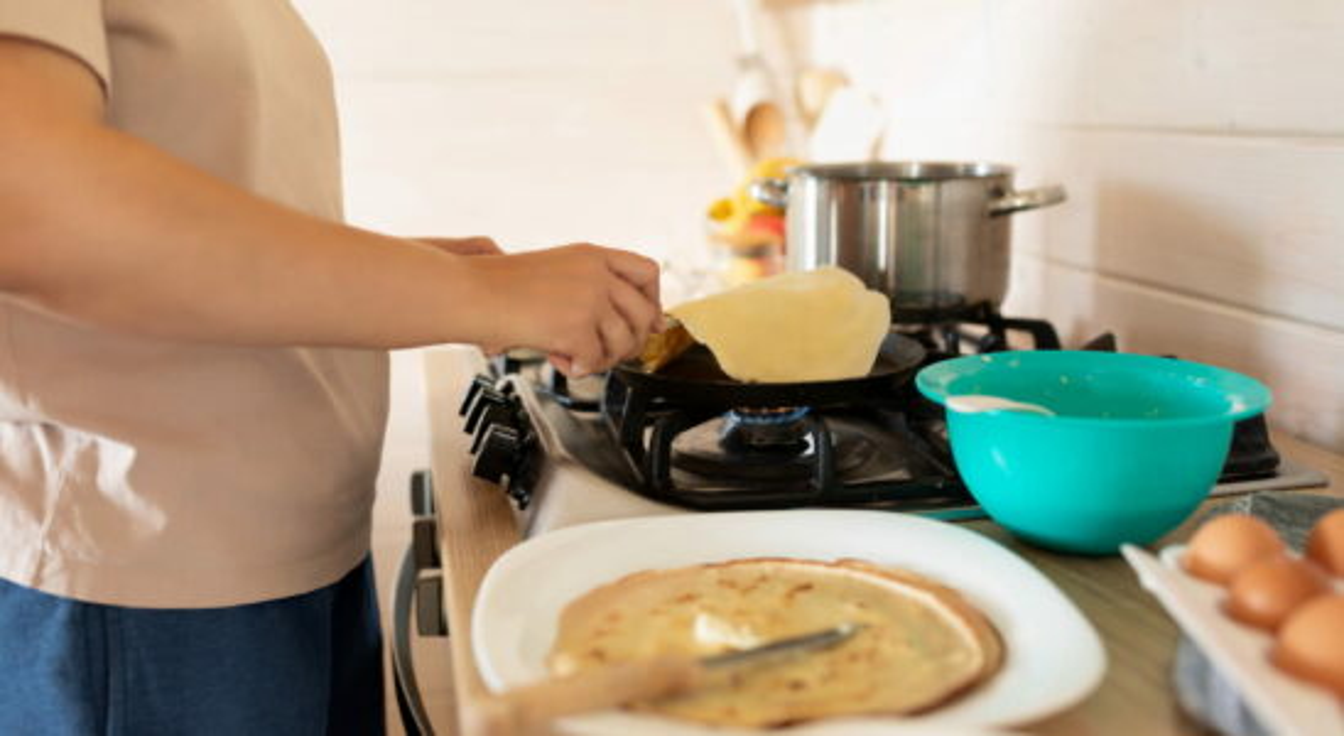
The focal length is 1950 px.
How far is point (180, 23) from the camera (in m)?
1.26
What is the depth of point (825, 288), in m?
1.40
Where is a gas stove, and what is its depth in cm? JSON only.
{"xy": [754, 435], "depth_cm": 139.1}
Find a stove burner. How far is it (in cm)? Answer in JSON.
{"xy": [768, 447], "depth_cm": 138.7}
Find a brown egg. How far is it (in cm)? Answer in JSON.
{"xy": [1274, 590], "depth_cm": 98.3}
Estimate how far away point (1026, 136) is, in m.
1.92
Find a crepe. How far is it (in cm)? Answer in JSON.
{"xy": [786, 604], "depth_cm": 109.4}
